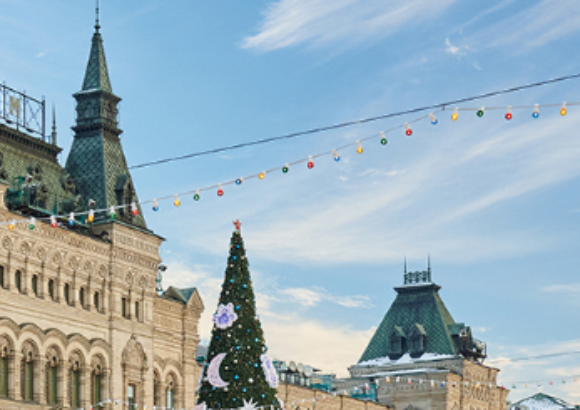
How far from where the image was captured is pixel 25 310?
47.7m

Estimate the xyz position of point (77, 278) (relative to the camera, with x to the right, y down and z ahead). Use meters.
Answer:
(-8.36, 2.90, 50.75)

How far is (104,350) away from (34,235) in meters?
6.17

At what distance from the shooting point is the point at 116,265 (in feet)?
173

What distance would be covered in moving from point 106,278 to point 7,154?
629 cm

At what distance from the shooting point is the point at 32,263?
48.3m

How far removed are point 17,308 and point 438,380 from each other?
37527 millimetres

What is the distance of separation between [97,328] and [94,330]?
25 cm

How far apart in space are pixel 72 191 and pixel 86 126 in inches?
132

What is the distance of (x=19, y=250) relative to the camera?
156ft

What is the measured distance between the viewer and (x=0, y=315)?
46.3 meters

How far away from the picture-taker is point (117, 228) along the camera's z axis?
52.7m

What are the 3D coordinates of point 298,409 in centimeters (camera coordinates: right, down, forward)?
(45, 1097, 6873)

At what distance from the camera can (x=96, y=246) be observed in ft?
169

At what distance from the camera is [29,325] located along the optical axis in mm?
47737

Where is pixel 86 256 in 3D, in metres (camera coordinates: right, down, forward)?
(-8.08, 2.06, 51.11)

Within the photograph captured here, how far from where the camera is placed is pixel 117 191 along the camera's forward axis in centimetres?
5523

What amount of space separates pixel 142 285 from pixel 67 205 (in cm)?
456
